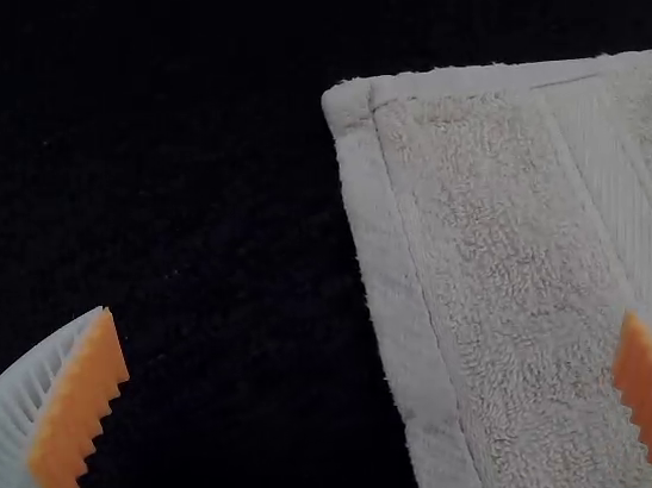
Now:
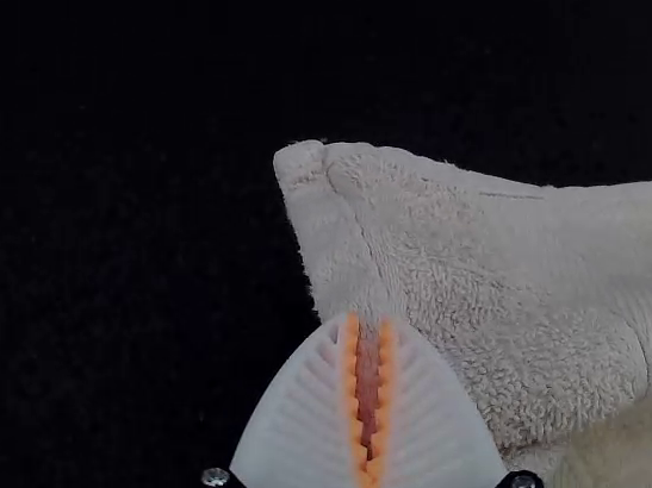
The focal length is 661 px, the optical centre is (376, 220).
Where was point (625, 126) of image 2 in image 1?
out of view
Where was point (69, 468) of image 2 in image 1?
out of view
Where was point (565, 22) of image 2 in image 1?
out of view
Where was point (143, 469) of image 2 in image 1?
out of view
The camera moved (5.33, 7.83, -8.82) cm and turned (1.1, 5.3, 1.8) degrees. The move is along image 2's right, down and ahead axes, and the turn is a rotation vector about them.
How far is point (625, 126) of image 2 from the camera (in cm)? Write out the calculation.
Same point in image 1: out of view, so can't triangulate
Depth by eye ≈ 26.5 cm
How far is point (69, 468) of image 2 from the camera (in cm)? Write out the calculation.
Same point in image 1: out of view, so can't triangulate
Depth by eye ≈ 16.3 cm
